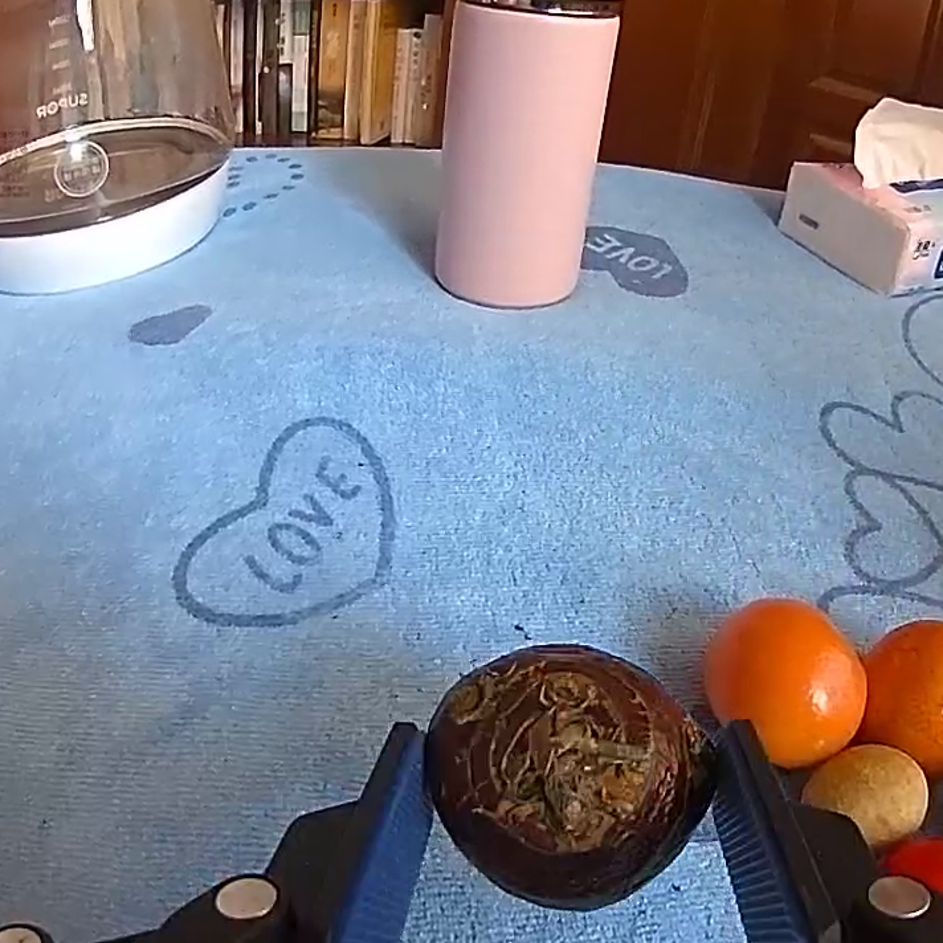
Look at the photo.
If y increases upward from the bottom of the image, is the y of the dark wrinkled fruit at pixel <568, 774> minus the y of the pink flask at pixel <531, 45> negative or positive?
Negative.

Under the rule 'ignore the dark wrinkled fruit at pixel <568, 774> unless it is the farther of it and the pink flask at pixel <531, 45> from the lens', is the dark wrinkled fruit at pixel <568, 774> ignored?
Yes.

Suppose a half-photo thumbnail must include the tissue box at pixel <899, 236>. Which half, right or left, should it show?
Right.

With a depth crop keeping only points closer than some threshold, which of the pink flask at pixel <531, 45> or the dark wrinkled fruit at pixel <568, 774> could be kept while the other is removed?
The dark wrinkled fruit.

